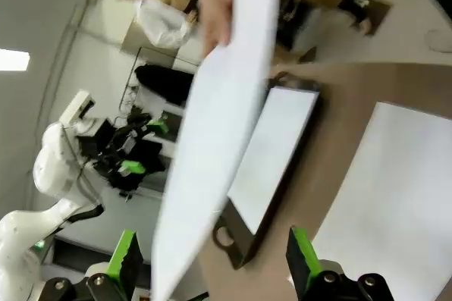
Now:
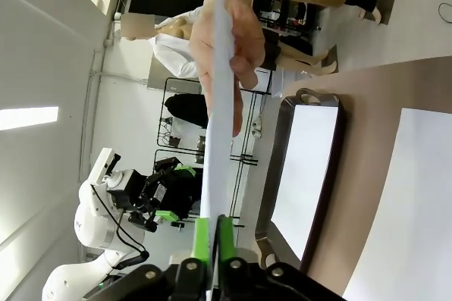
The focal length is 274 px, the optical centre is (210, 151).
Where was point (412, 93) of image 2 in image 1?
[390, 90]
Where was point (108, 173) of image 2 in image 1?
[80, 117]
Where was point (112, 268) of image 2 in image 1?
[64, 220]
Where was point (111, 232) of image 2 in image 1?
[71, 181]
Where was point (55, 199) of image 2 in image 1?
[10, 149]
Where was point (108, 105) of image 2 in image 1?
[78, 63]
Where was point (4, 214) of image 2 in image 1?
out of view
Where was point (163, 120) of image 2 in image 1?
[129, 88]
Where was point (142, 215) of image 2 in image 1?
[106, 165]
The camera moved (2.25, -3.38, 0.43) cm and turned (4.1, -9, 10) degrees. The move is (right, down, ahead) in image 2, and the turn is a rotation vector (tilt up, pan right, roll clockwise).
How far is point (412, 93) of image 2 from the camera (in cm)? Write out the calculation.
Match in image 1: (390, 90)
Lens distortion: too large to triangulate
Estimated depth ~ 26.6 cm
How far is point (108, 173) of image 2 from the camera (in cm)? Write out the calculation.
Match in image 1: (80, 117)
Lens distortion: too large to triangulate
Estimated depth ~ 51.7 cm
